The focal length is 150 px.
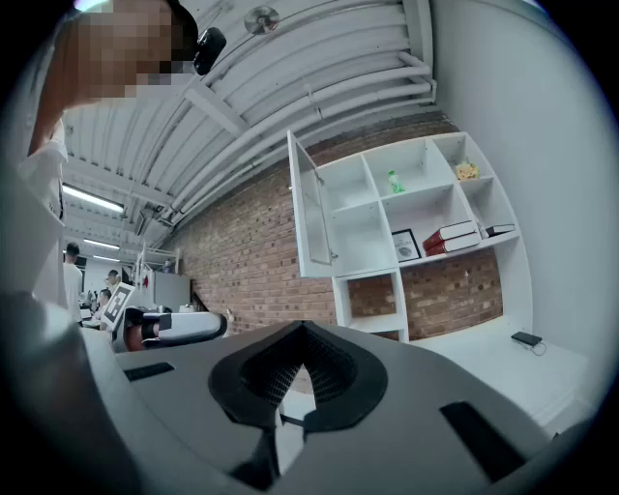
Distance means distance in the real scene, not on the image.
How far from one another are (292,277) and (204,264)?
52.99 inches

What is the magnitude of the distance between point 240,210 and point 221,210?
40.3 centimetres

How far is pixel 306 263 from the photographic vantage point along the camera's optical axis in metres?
0.42

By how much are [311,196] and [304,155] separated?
24.2 cm

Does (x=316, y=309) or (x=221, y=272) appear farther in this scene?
(x=221, y=272)

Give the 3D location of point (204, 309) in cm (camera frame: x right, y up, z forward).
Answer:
(-95.1, -55.9, 113.5)

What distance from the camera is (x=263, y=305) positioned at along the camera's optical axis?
115.6cm

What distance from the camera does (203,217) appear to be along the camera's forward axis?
190.5 centimetres

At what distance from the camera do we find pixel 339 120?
987 millimetres

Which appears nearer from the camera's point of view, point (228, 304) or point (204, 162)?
point (228, 304)

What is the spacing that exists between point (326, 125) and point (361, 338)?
4.912 feet

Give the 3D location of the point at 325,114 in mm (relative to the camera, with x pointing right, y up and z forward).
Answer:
(145, 1074, 911)

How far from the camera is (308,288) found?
3.328 ft

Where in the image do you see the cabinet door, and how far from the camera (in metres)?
[312,209], 0.566 metres

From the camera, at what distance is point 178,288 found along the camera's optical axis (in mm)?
1511

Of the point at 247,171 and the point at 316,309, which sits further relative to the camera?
the point at 247,171

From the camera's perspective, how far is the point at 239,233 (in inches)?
56.68

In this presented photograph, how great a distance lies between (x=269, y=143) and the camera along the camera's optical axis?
3.732 feet
